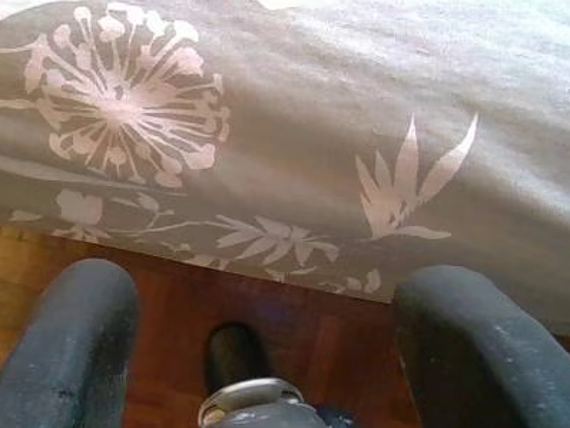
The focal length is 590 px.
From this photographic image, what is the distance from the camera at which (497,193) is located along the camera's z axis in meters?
0.251

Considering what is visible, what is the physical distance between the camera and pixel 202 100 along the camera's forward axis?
237 mm

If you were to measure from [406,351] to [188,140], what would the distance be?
16.5cm

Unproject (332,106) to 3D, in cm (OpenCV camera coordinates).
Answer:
(1.8, -4.3, 23.7)

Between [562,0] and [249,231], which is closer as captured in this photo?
[562,0]

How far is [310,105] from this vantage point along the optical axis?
237mm

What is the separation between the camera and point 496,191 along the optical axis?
25.0cm

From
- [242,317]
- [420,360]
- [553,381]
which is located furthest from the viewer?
[242,317]

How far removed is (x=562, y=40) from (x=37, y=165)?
0.750 feet

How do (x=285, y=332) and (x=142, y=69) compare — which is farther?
(x=285, y=332)

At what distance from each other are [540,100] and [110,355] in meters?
0.215

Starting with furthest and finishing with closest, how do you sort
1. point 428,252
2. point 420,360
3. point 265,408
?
point 265,408
point 428,252
point 420,360

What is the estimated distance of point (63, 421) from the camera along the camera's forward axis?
0.057 m

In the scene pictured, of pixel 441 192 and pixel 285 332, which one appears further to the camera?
pixel 285 332

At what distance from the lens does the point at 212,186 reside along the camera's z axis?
10.24 inches

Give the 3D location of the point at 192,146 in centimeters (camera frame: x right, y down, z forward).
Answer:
(-4.0, -2.9, 24.7)

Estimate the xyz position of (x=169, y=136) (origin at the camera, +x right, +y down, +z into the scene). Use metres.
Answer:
(-0.050, -0.033, 0.244)

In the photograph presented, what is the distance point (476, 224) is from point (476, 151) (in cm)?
3.5

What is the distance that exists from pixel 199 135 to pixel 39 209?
0.123 metres

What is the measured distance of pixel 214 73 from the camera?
0.233 meters

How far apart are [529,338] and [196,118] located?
0.615 ft

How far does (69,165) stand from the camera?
0.849 ft

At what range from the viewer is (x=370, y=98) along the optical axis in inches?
9.29
